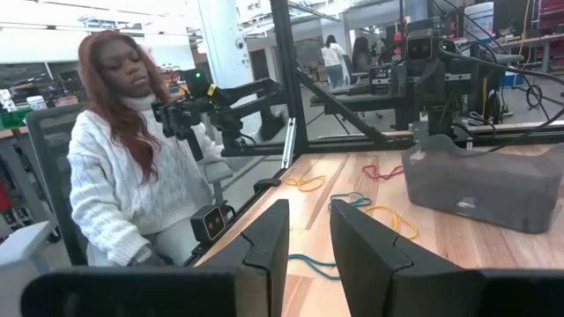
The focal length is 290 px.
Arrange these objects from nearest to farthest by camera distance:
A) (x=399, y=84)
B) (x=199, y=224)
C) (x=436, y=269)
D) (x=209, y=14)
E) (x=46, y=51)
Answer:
(x=436, y=269)
(x=199, y=224)
(x=399, y=84)
(x=209, y=14)
(x=46, y=51)

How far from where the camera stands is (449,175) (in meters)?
0.38

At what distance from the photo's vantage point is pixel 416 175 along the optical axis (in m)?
0.42

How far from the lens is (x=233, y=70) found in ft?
8.95

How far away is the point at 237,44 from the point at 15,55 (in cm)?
297.0

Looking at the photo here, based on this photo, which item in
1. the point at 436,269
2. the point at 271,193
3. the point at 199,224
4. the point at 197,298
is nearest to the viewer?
the point at 197,298

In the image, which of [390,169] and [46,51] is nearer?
[390,169]

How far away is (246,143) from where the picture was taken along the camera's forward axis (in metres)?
0.94

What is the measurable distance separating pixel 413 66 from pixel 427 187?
0.25 m

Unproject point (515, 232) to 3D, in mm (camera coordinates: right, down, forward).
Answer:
(294, 90, 361)

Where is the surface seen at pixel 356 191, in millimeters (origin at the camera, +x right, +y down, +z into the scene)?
(138, 57, 547)

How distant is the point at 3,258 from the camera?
0.67 metres

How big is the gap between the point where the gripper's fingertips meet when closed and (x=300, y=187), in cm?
50.2

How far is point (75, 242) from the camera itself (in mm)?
712

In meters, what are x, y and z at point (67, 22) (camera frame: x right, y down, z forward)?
(-2.872, -1.846, 3.763)

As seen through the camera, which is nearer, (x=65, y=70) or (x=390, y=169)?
(x=390, y=169)

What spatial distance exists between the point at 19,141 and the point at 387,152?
2.58 meters

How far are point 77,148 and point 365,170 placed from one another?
658mm

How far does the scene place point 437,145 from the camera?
489 mm

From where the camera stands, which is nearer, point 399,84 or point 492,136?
point 399,84

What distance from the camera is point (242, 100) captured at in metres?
0.94

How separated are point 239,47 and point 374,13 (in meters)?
1.86

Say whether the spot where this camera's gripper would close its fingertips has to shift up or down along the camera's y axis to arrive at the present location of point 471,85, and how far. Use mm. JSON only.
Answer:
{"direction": "up", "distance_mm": 153}

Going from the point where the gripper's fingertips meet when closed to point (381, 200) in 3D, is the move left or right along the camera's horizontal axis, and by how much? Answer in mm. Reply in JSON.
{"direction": "right", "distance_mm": 158}

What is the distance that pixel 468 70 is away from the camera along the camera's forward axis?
0.50m

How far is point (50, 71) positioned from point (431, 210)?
4770 millimetres

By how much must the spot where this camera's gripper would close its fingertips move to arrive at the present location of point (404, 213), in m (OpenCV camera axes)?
(0.179, 0.063, 0.338)
